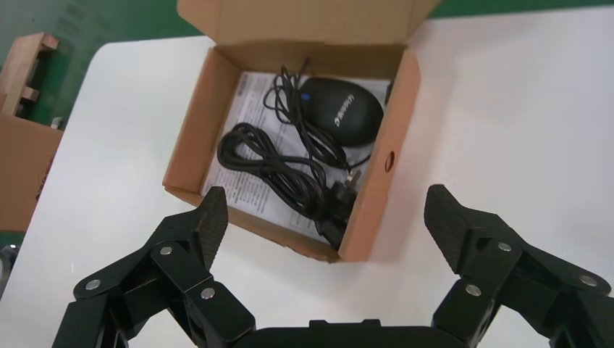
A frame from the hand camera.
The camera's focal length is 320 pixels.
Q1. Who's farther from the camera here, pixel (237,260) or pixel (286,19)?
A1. Pixel (237,260), I'd say.

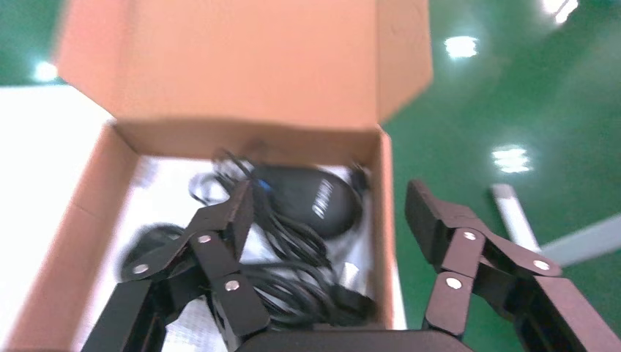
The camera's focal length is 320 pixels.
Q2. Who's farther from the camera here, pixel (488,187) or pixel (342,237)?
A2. Pixel (488,187), I'd say.

